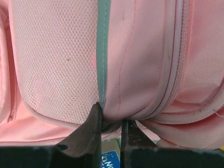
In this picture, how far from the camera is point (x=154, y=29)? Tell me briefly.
Roughly 103 mm from the viewpoint.
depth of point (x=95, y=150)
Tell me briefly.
About 71 mm.
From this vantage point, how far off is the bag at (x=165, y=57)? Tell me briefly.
It's about 106 mm away.
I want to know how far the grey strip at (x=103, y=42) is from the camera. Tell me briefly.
It's 107 mm away.
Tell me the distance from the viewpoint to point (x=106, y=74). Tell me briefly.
110 mm or so.
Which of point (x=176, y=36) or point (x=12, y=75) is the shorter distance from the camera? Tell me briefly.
That's point (x=176, y=36).
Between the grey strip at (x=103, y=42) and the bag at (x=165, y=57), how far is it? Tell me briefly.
About 34 mm, straight-line.
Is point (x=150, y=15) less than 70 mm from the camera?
No.
